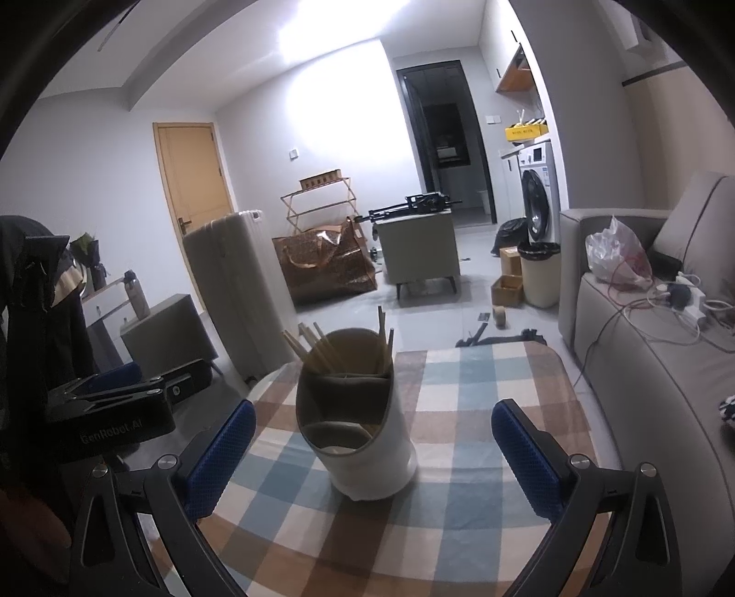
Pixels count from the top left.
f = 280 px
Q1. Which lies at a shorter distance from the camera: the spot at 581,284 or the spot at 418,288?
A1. the spot at 581,284

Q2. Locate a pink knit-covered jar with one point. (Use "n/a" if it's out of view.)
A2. n/a

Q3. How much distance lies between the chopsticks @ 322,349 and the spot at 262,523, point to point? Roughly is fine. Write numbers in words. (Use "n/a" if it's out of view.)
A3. twenty-five centimetres

